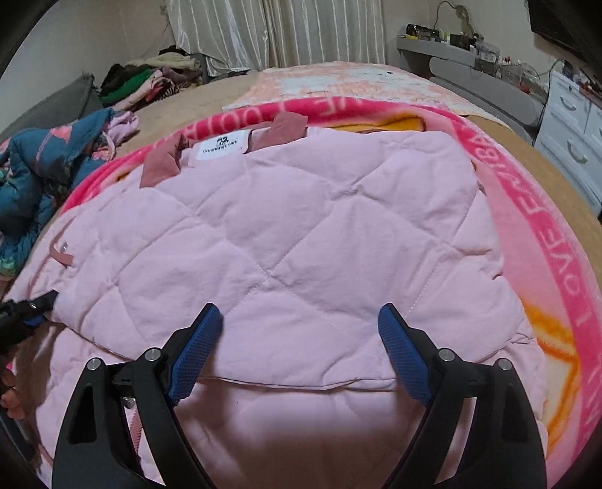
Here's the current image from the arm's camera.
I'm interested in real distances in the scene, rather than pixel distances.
Query: Determine the distance from point (433, 219) to point (391, 387).
Result: 9.5 cm
Query: Point (362, 249) or point (391, 387): which one is nearer the camera?
Result: point (391, 387)
Query: Range to point (433, 219)?
Result: 12.0 cm
